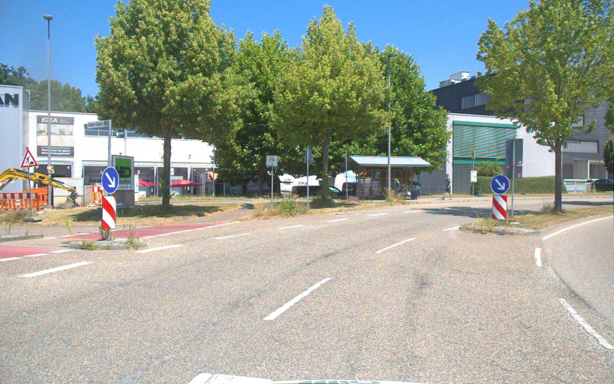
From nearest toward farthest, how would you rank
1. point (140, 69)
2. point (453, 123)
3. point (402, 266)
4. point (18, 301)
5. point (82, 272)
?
point (18, 301) → point (82, 272) → point (402, 266) → point (140, 69) → point (453, 123)

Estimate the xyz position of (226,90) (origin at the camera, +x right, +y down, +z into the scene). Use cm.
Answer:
(-396, -438, 2405)

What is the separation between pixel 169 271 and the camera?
8.79 m

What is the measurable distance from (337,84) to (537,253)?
1332 centimetres

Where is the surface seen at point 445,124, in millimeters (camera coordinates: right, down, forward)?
(10206, -4679, 39382)

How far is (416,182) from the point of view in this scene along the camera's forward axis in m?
42.2

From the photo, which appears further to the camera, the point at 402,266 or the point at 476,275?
the point at 402,266

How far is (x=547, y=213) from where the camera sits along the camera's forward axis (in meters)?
22.3

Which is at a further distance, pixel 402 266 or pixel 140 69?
pixel 140 69

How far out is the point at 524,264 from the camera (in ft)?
34.3

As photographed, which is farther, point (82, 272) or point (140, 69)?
point (140, 69)

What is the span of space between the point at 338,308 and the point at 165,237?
8946 millimetres

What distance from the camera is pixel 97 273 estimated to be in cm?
846

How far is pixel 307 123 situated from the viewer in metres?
24.6

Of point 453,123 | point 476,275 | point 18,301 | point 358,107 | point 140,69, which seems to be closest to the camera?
point 18,301

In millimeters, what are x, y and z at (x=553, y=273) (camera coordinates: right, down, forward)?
(4455, 1482, 9543)

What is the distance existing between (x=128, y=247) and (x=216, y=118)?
39.5 feet

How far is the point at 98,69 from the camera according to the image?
1933 centimetres

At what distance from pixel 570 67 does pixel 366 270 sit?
18.2 m

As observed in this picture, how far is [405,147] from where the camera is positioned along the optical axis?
119 ft

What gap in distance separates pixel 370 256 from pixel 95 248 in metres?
6.05

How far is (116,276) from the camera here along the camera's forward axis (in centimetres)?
822

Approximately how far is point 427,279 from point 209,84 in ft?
46.4
